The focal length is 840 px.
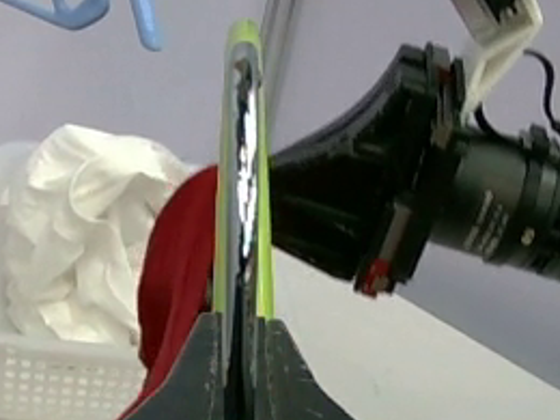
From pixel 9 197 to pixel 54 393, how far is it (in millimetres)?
180

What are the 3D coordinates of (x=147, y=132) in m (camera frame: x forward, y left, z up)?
(1.015, 0.161, 0.093)

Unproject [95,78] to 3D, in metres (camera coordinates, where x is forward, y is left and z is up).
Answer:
(0.913, 0.201, 0.142)

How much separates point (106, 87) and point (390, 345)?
0.42m

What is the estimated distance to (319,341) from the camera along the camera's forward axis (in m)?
0.84

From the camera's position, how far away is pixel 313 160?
0.37 m

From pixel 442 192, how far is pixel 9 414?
42.5 centimetres

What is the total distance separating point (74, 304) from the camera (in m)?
0.71

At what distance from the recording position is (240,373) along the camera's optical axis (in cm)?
11.4

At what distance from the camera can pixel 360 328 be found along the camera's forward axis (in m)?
0.88

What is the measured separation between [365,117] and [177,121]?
70.7 cm

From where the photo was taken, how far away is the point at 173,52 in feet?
3.24

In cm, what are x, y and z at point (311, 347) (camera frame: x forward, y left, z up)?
(82.6, -3.0, -13.6)

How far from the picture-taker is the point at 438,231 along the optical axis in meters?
0.37

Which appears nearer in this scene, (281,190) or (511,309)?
(281,190)

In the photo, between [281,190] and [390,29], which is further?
[390,29]

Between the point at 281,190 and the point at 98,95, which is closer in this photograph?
the point at 281,190

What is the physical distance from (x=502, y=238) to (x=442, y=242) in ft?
0.09

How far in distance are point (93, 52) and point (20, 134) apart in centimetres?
11.7

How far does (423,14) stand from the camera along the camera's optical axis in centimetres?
96.9

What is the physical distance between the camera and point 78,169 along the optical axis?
26.76 inches
